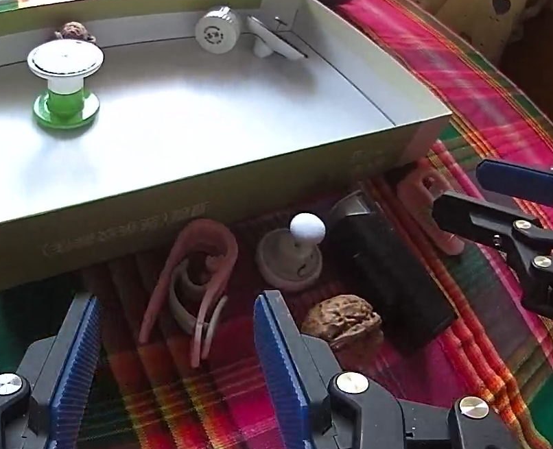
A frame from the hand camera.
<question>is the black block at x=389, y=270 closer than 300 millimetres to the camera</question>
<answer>yep</answer>
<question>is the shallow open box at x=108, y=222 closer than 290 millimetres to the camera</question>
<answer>yep</answer>
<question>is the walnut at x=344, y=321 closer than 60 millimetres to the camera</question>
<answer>nope</answer>
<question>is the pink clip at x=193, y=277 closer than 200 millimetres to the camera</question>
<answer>yep</answer>
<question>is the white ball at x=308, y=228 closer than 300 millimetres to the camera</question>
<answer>yep</answer>
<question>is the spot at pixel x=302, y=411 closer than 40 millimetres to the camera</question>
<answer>nope</answer>
